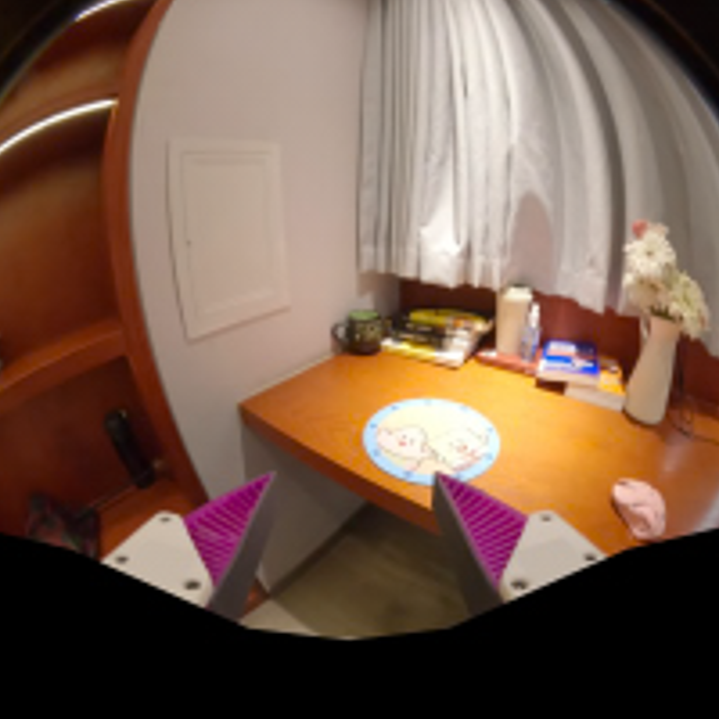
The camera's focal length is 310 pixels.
**Question:** Does the camera see the wooden desk near (343, 415) at a greater distance than the point near (515, 321)? Yes or no?
**Answer:** No

**Question:** Relative to the camera, is the surface at (149, 551) farther off than the curtains near (523, 134)? Yes or no?
**Answer:** No

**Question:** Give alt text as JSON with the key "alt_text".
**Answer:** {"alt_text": "A wrist-camera view of a wooden desk with a round cartoon mat, books and a vase of flowers in front of a pale curtain."}

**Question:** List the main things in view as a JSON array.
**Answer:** ["desk", "curtain", "round mat", "vase of flowers", "books", "dark mug", "pink cloth-like item", "wall panel", "wooden shelves", "gripper fingers"]

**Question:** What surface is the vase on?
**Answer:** A wooden desk

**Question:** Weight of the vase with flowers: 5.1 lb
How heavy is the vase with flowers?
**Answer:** The vase with flowers weighs 5.1 lb.

**Question:** More than 33 centimeters between the camera and the white wall panel near (228, 235)? Yes or no?
**Answer:** Yes

